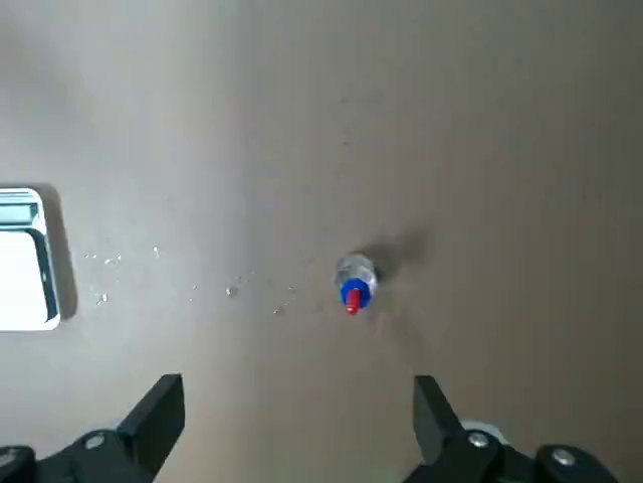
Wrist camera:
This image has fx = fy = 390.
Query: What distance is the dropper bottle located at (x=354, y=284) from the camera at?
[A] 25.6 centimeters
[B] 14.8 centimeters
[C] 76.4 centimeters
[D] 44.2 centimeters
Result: D
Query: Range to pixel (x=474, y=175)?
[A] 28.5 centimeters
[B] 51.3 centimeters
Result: B
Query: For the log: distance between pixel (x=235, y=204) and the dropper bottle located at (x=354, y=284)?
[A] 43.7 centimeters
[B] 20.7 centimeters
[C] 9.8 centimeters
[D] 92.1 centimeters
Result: B
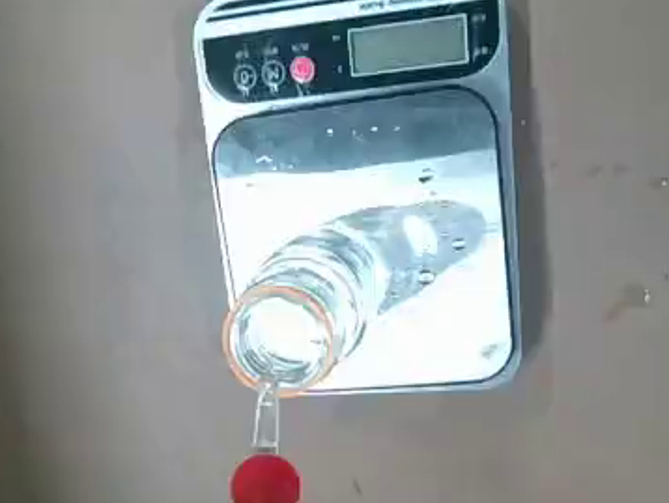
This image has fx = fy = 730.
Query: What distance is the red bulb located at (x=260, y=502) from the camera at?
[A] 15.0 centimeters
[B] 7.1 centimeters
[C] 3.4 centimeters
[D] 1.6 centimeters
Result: A
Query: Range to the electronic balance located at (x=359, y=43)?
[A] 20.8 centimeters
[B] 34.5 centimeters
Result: B
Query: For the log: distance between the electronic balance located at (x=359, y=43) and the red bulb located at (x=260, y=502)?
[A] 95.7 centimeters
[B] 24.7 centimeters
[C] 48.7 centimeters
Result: B
